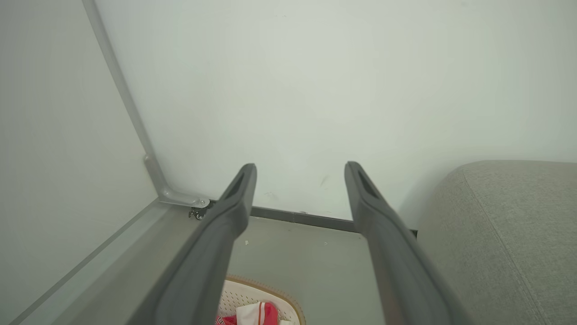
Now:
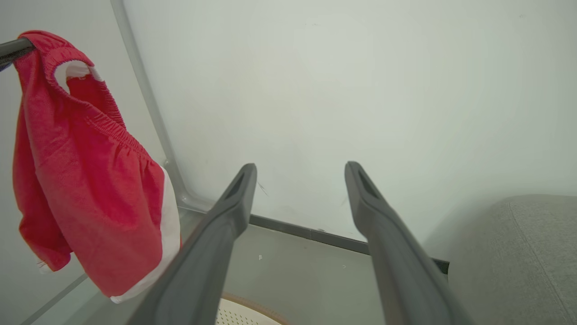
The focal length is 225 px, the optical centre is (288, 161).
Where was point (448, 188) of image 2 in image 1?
[412, 162]
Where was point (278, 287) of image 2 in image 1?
[266, 267]
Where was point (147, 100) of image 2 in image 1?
[122, 96]
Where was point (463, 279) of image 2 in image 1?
[428, 239]
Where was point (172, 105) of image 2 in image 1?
[149, 100]
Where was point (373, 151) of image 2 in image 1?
[345, 132]
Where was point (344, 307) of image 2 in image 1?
[327, 278]
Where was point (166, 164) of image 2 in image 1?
[145, 160]
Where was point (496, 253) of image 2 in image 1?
[451, 210]
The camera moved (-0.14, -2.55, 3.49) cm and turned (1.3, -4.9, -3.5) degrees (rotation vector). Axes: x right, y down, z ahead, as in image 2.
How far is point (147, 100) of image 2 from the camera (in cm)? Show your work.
Same point in image 1: (122, 96)
Lens distortion: small
Without the rotation = (122, 96) rotated by (-1.3, 4.9, 3.5) degrees = (155, 96)
Disparity in x = 155 - 147 = 8 px, too small to triangulate
Depth ≈ 68.1 cm
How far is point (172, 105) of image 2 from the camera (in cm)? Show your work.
Same point in image 1: (149, 100)
Lens distortion: small
Without the rotation = (149, 100) rotated by (-1.3, 4.9, 3.5) degrees = (179, 101)
Disparity in x = 179 - 172 = 7 px, too small to triangulate
Depth ≈ 68.2 cm
